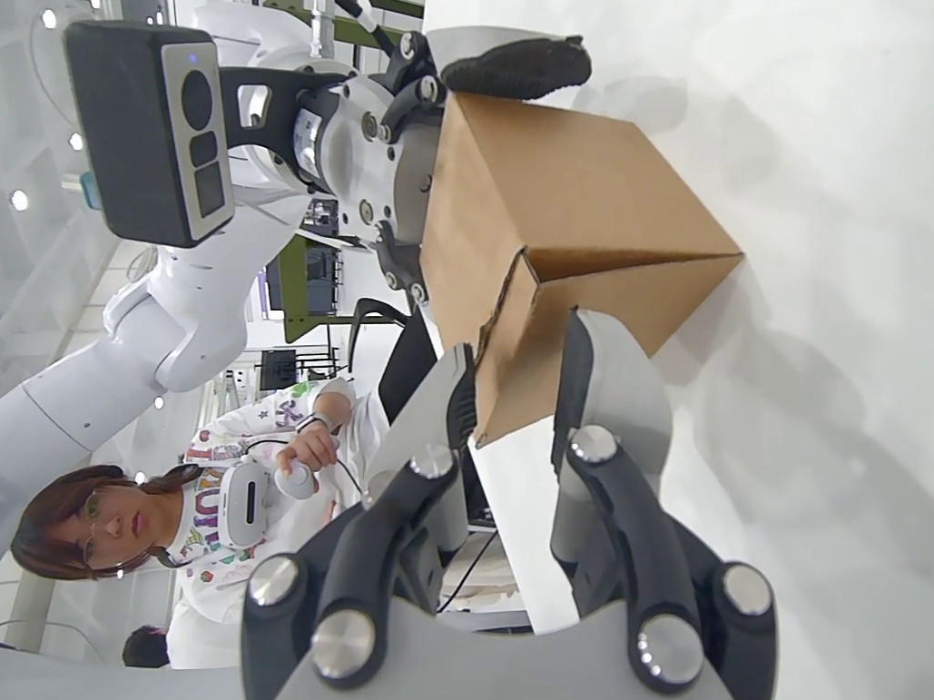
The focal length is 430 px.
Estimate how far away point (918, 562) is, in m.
0.100
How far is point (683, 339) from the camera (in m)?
0.172
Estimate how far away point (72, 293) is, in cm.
469.6
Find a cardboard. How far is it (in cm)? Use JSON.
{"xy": [552, 212], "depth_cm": 12.5}
